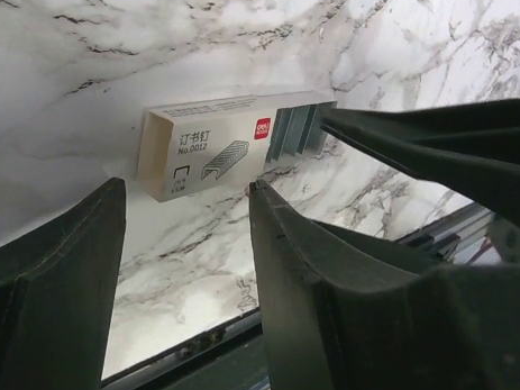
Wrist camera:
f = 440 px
### Measure the gap from the fingertips to the small labelled box at (199, 146).
0.015 m

